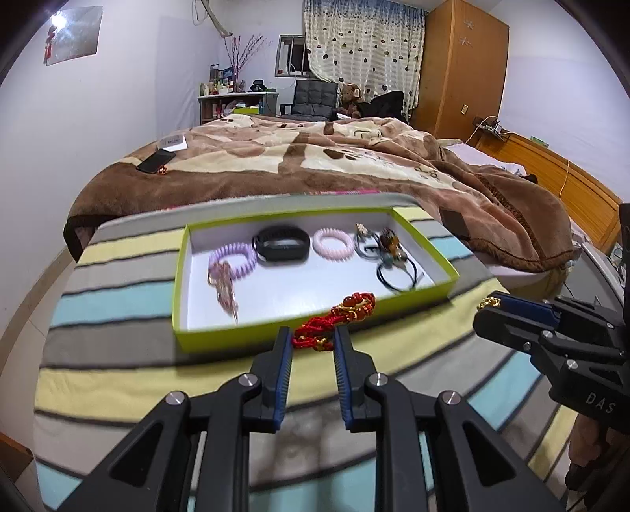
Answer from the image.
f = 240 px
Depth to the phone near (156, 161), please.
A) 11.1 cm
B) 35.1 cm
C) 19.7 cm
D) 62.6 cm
D
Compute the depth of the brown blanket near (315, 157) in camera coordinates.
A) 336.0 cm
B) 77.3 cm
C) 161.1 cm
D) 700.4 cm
B
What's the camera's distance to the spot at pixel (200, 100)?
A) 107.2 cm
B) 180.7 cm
B
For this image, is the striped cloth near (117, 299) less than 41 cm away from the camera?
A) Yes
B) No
A
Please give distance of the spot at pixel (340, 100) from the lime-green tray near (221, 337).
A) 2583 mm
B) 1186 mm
A
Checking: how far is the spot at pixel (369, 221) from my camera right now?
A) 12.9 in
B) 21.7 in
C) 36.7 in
A
